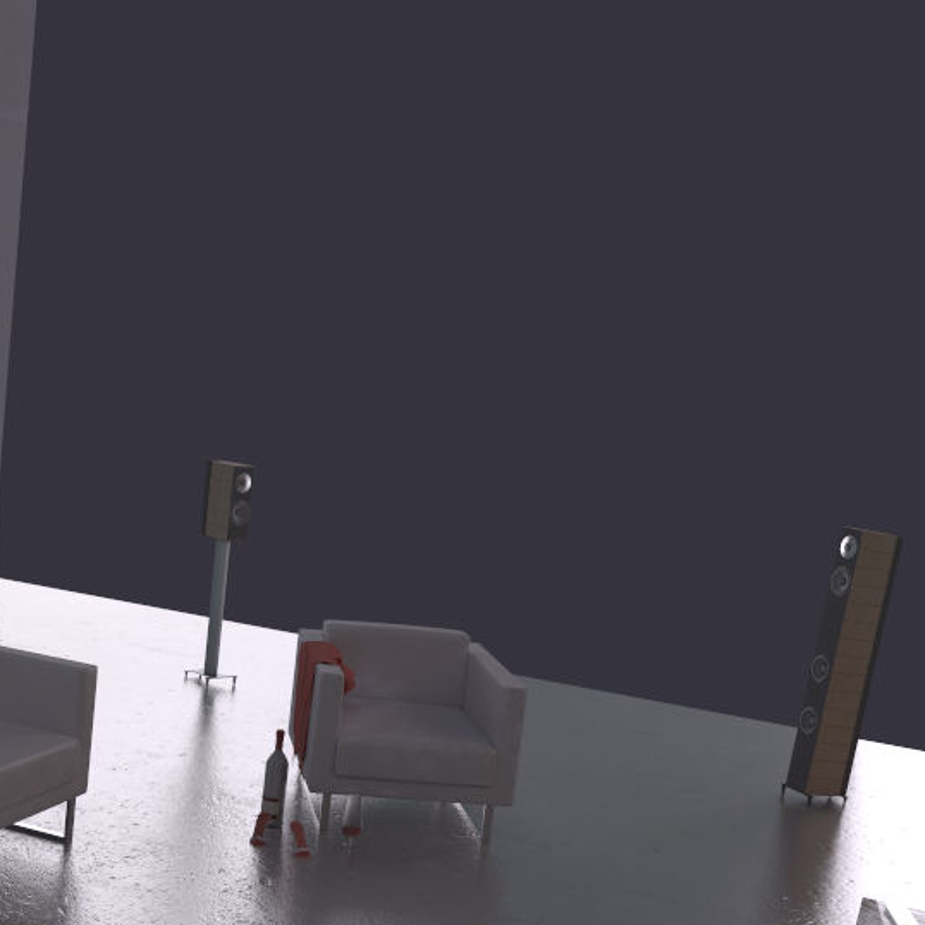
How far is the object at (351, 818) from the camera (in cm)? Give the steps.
Endpoints: (354, 794), (350, 849)
Real size ~ 23.8 cm
Apparent size = sqrt((354 - 350)**2 + (849 - 794)**2) = 55 px
Focal length ~ 1520 px
Distance from the camera = focal length * real size / apparent size = 1520 * 23.8 / 55 = 657.7 cm
